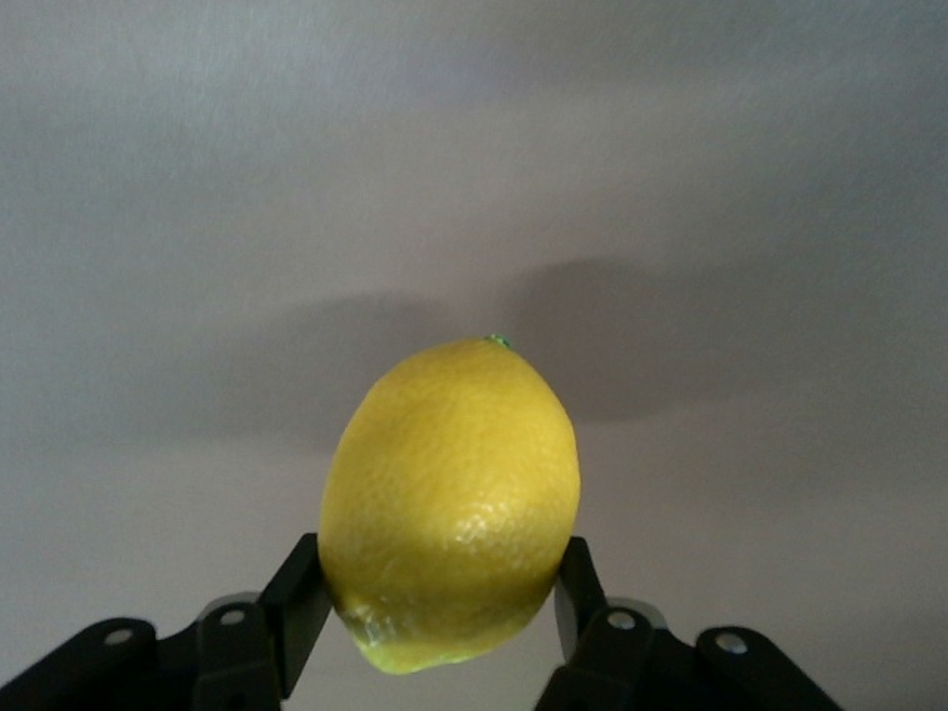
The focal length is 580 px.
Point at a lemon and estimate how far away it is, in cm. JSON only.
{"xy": [452, 492], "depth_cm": 12.8}
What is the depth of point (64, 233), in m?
0.209
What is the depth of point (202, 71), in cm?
18.1
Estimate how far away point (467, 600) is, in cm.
12.6
